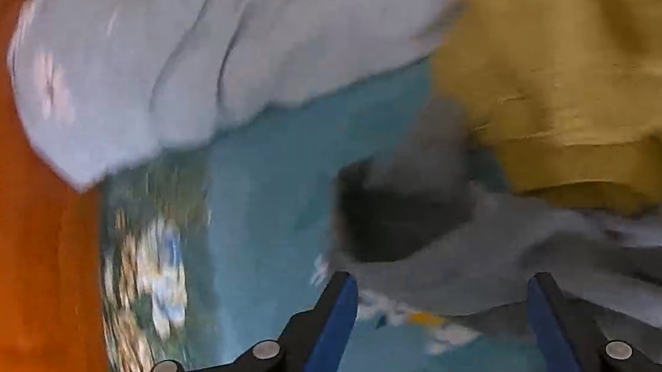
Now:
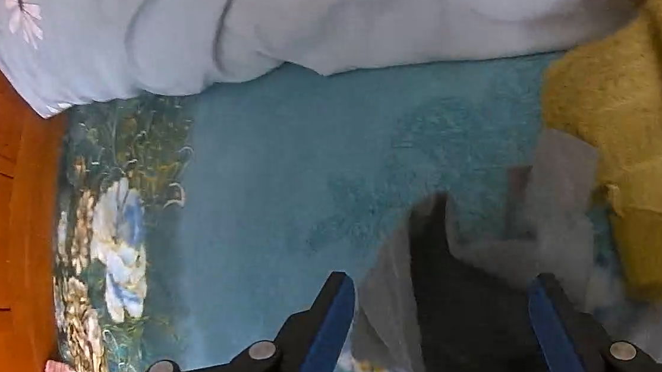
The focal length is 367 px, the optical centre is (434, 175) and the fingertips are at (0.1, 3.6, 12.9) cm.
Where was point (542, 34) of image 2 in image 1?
[429, 41]
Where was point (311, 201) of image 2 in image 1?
[299, 194]
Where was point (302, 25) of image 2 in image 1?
[273, 72]
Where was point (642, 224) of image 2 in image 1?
[516, 150]
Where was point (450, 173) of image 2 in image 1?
[381, 150]
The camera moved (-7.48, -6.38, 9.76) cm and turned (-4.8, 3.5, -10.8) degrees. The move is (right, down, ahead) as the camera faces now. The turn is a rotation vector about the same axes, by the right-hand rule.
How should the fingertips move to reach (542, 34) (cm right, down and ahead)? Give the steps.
Same point in image 1: (429, 41)
Lens distortion: large, but it mostly cancels out here
Without the rotation = (429, 41) rotated by (4.8, -3.5, 10.8) degrees = (435, 4)
Disparity in x = 435 − 542 = -107 px
Pixels from centre = 435 − 434 = 1 px
Depth = (focal length × move right − pixels from centre × move ahead) / disparity = (367 × (-7.48) − 1 × 9.76) / (-107) = (-2745.16 − 9.76) / (-107) = -2754.92 / (-107) = 25.7 cm
Right of the camera ≈ 8.3 cm
Down from the camera ≈ -10.8 cm
From the fingertips = (right, down, depth) − fingertips = (8.3, -10.8, 25.7) − (0.1, 3.6, 12.9) = (8.2, -14.4, 12.8) cm
Between the fingers? no
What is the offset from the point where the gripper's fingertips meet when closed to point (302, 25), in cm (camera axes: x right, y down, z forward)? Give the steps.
Same point in image 1: (273, 72)
Lens distortion: too large to triangulate
Depth ≈ 26.9 cm
Right of the camera ≈ -10.9 cm
Down from the camera ≈ -12.3 cm
From the fingertips = (right, down, depth) − fingertips = (-10.9, -12.3, 26.9) − (0.1, 3.6, 12.9) = (-11.0, -15.9, 14.0) cm
Between the fingers? no
